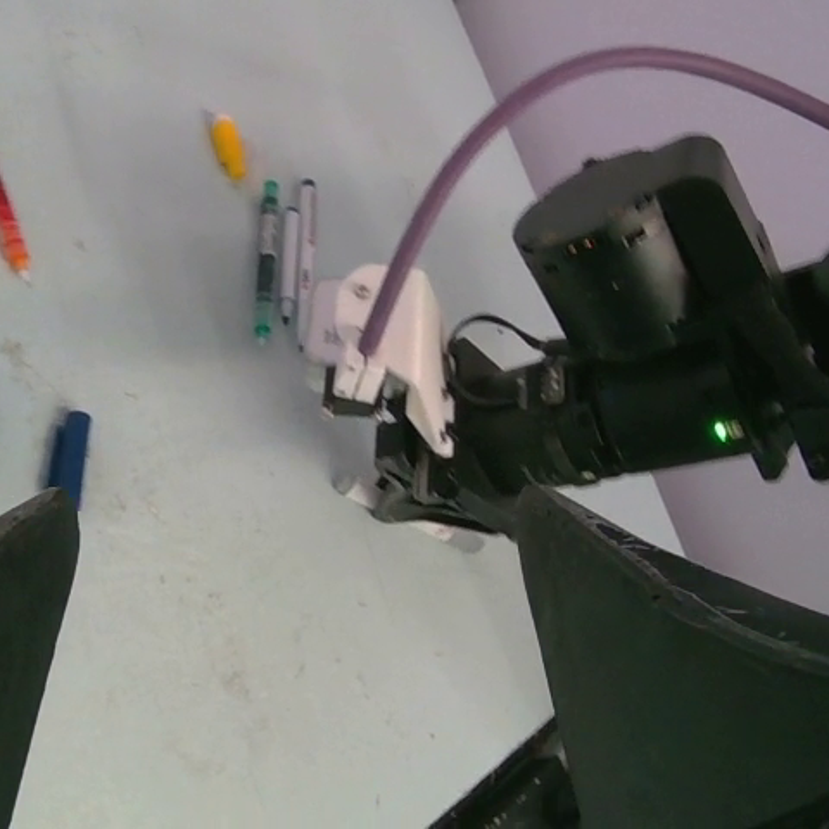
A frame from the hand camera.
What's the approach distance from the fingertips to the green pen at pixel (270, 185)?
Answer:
Approx. 322 millimetres
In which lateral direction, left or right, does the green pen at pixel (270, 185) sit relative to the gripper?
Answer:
Left
